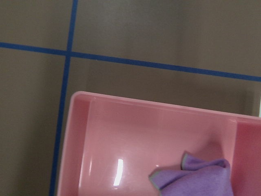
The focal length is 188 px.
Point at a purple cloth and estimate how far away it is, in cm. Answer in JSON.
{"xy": [195, 179], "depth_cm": 33.3}
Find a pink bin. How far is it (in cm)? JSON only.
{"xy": [122, 143], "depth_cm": 37.7}
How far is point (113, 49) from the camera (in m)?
0.382
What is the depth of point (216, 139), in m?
0.384
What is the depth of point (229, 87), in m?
0.389
